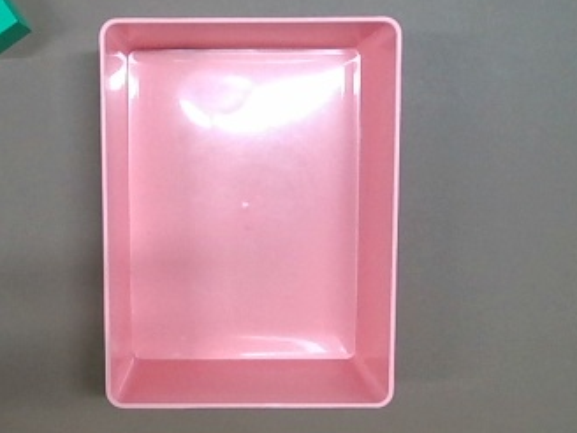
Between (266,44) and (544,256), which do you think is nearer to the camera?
(266,44)

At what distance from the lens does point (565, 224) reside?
0.686 metres

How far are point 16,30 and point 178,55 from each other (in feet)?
0.487

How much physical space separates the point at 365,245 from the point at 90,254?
26.1 centimetres

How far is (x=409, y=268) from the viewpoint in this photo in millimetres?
674

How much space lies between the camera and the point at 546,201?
68.1cm

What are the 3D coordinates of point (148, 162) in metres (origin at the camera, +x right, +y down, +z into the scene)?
(-0.133, -0.051, 0.635)

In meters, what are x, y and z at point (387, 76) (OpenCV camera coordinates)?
(0.082, -0.118, 0.588)

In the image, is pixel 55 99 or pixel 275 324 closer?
pixel 55 99

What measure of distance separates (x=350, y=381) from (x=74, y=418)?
0.273 m

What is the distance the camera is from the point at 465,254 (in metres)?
0.679

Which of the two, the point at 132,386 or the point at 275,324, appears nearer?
the point at 132,386

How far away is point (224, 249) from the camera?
652mm

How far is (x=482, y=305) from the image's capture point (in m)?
0.686

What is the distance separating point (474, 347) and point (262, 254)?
0.226 meters

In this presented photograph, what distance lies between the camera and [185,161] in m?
0.638

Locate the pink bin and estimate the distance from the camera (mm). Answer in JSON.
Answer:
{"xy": [250, 30], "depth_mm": 576}

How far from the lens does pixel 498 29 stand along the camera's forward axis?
0.658 m
